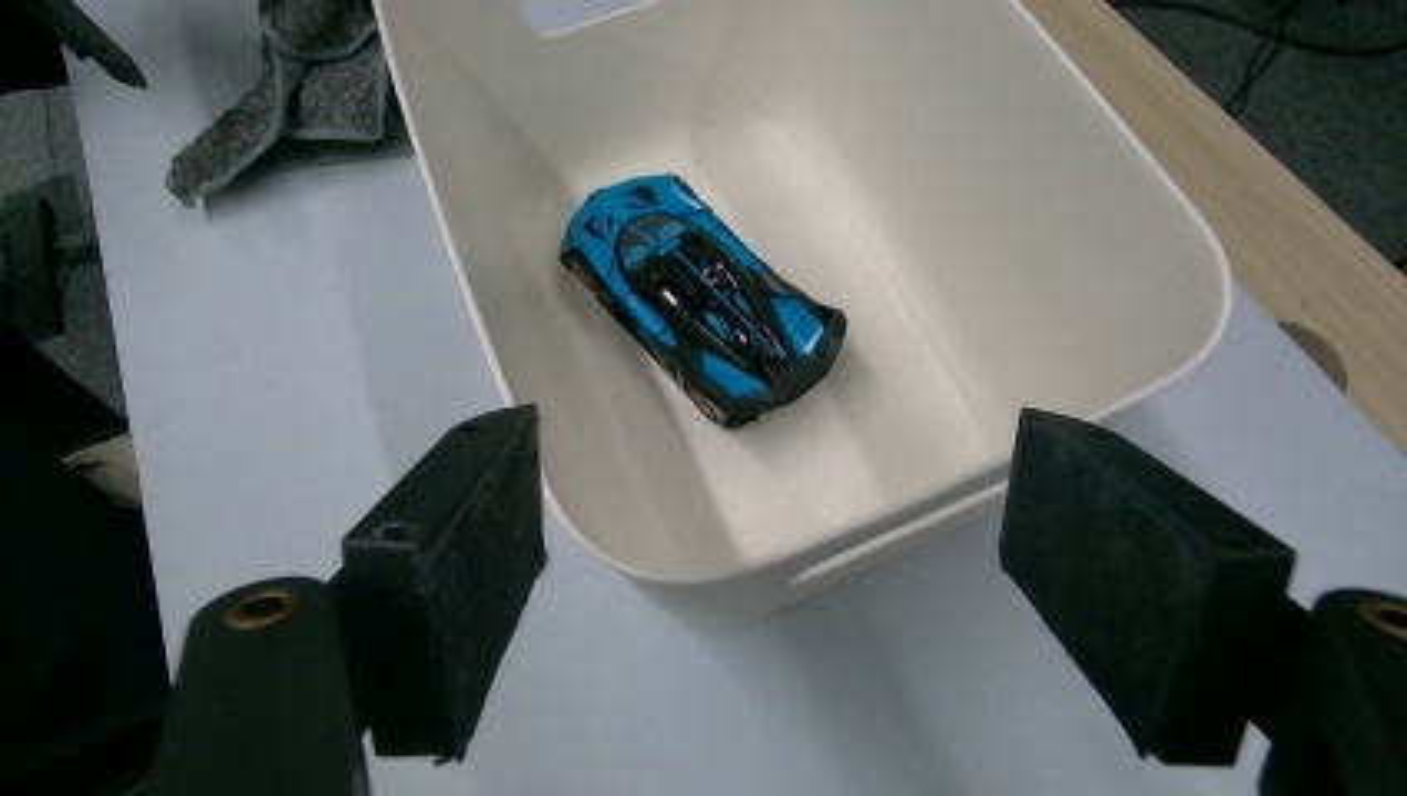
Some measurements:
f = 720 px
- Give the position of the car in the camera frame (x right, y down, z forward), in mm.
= 1, -42, 313
